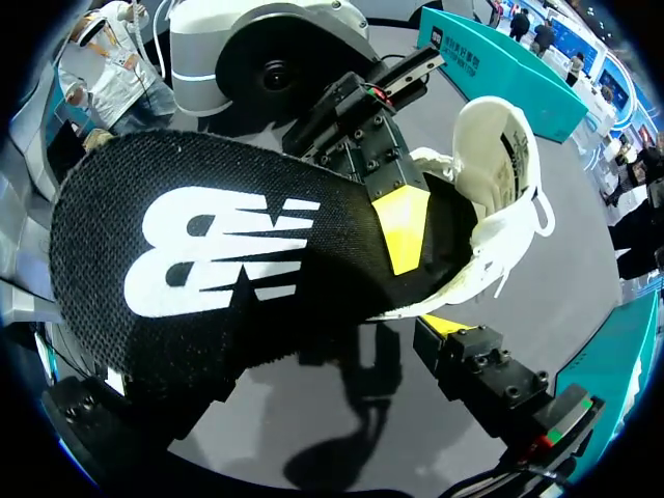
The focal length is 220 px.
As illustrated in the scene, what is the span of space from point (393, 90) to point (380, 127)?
2.8cm

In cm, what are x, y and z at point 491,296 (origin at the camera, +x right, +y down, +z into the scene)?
(16.2, 6.0, 18.4)

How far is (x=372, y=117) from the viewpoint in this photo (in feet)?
0.333

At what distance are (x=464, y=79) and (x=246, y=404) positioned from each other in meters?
0.590

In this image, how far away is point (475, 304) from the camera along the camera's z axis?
0.598ft

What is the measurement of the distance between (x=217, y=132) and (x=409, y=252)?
346 millimetres

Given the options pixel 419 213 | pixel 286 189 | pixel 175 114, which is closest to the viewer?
pixel 286 189

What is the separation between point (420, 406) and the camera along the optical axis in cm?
15.1

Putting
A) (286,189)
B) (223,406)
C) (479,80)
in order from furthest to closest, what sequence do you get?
(479,80) → (223,406) → (286,189)

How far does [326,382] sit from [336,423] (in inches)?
1.83

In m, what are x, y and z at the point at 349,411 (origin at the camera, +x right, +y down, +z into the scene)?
(0.011, 0.156, 0.154)

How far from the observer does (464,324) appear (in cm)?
17.7

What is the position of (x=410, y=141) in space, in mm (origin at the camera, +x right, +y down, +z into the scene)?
(97, -128, 259)

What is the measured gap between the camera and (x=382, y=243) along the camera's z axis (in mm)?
97

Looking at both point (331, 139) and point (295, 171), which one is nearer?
point (295, 171)

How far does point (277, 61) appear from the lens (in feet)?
0.276

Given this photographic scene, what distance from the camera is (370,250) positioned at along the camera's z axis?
0.091 meters

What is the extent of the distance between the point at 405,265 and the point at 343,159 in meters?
0.067

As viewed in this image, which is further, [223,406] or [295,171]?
[223,406]

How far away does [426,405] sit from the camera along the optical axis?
5.91 inches

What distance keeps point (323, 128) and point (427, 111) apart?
260mm

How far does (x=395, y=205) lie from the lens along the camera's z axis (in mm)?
92
